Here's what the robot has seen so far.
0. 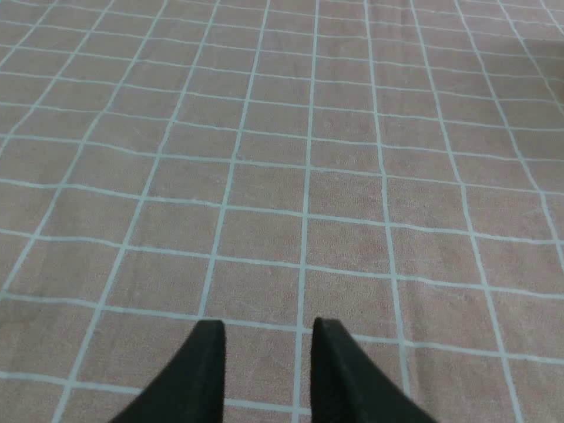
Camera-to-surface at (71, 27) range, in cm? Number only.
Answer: 44.8
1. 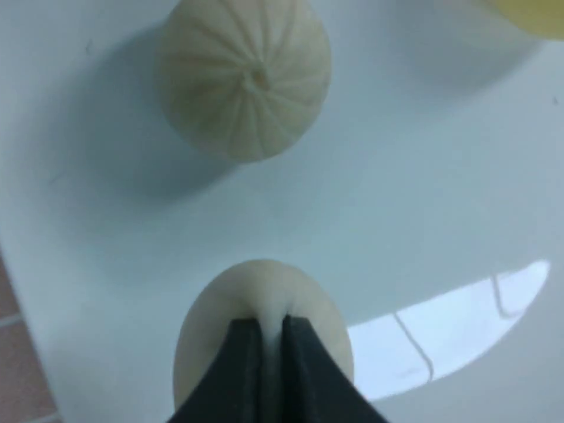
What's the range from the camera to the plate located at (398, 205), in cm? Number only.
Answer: 19.6
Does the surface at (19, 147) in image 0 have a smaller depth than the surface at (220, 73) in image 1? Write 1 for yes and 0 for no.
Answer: 0
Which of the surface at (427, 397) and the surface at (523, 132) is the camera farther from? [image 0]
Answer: surface at (523, 132)
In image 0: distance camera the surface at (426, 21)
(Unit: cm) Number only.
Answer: 52.2
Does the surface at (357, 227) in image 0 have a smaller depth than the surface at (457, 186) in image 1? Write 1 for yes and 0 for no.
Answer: 0
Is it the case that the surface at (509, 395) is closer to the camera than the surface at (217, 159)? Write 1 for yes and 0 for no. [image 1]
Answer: 0
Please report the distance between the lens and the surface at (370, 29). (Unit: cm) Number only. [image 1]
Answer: 18.1
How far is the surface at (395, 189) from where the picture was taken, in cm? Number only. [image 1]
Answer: 19.4
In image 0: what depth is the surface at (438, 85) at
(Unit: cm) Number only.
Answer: 43.4
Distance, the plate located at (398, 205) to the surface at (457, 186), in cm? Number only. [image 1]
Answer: 2.3
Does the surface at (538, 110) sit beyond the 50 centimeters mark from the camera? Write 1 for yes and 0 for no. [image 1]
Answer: 0
